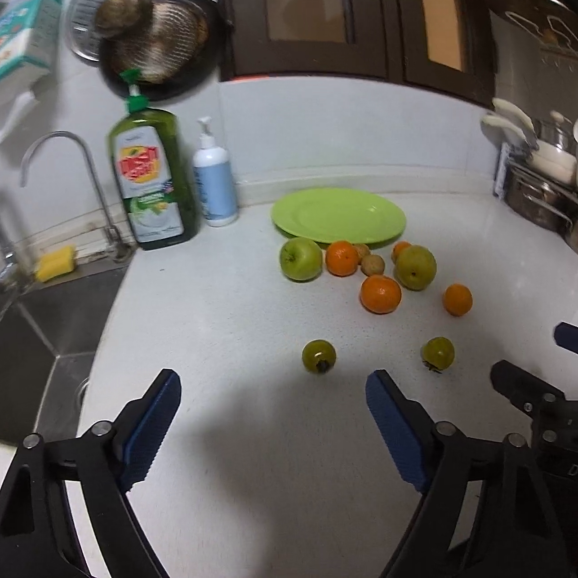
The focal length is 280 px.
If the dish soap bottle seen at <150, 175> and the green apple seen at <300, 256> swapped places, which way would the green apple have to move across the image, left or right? Left.
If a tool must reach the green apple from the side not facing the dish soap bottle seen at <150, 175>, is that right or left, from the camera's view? Right.
